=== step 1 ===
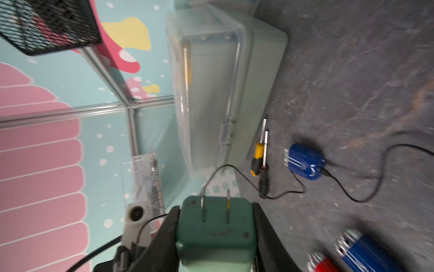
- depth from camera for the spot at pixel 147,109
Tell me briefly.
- Depth: 76 centimetres.
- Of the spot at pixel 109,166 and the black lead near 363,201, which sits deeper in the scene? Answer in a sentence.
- The spot at pixel 109,166 is the more distant one.
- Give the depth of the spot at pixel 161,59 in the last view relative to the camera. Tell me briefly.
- 53 centimetres from the camera.
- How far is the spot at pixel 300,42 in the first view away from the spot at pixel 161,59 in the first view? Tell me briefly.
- Just about 43 centimetres.
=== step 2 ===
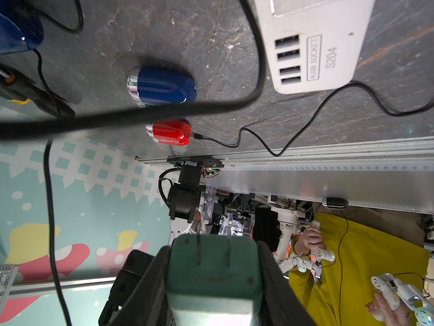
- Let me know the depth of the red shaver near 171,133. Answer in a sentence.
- Its depth is about 29 centimetres.
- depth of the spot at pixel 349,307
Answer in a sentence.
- The spot at pixel 349,307 sits about 80 centimetres away.
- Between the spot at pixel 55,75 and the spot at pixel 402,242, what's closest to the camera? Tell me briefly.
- Looks like the spot at pixel 55,75.
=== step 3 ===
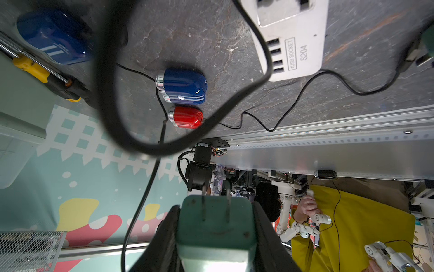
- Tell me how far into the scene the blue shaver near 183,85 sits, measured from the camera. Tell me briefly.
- Approximately 21 centimetres.
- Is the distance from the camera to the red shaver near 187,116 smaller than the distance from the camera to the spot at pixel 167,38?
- no
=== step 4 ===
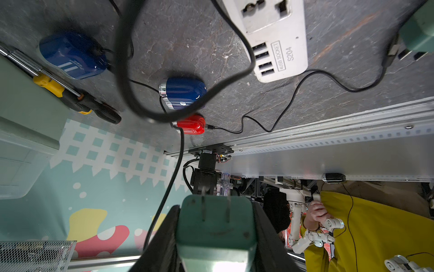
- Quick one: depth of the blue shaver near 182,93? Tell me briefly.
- 23 centimetres.
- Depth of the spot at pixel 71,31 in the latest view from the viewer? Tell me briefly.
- Estimated at 19 centimetres.
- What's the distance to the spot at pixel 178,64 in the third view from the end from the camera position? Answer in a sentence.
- The camera is 18 centimetres from the spot at pixel 178,64 in the third view from the end.
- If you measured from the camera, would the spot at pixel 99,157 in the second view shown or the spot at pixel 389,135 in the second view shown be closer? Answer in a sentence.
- That would be the spot at pixel 389,135 in the second view shown.
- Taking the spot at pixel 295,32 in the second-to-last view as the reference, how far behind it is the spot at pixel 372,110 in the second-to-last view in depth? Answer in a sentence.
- The spot at pixel 372,110 in the second-to-last view is farther by 11 centimetres.
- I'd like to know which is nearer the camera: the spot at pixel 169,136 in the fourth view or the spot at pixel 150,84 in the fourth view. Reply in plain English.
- Going with the spot at pixel 150,84 in the fourth view.
